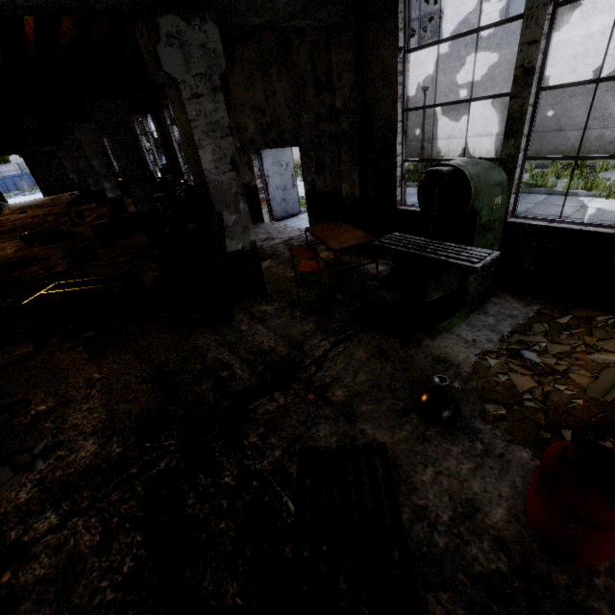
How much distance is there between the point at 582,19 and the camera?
9625mm

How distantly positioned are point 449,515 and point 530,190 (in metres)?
10.4

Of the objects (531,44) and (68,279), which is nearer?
(531,44)

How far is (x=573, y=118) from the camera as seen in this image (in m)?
10.7

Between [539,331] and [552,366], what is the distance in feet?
2.40

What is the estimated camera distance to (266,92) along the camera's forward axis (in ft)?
24.6

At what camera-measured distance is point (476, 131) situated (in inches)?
517

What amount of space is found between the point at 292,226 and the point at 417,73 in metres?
10.8

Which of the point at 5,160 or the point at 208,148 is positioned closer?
the point at 208,148

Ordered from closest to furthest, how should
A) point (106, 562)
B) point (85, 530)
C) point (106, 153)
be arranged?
point (106, 562) < point (85, 530) < point (106, 153)

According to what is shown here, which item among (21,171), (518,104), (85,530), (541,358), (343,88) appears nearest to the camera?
(85,530)

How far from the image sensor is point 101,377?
4297mm

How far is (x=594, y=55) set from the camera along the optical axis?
974 cm

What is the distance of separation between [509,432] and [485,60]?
15.0 m

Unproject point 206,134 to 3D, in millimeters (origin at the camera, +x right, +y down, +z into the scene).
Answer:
(-1363, -2331, 4133)

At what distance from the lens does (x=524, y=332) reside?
153 inches

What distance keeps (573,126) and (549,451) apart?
13.8 metres

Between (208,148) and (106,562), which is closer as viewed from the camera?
(106,562)

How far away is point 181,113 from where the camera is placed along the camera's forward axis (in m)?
4.08

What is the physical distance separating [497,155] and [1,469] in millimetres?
16829

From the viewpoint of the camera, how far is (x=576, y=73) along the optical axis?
10.2m

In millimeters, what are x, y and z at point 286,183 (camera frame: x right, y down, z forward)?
(-682, -4110, 10156)

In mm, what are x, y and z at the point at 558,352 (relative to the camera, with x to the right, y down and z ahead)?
(2839, 505, 3475)
